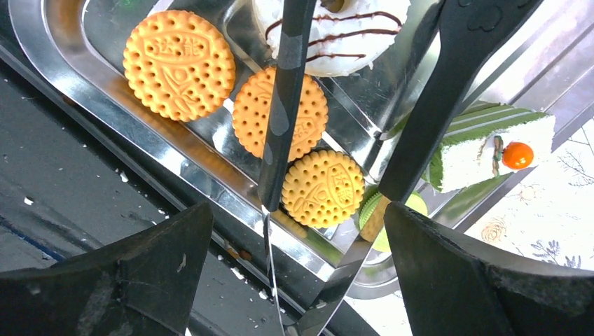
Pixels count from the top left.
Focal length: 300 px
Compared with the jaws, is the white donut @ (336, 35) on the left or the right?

Right.

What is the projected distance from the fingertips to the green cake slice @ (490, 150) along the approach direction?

2.0 centimeters.

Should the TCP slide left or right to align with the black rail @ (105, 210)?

Left.

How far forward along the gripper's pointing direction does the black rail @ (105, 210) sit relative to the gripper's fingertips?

0.6 centimeters.

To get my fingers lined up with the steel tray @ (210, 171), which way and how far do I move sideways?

Left by 4.6 centimeters.

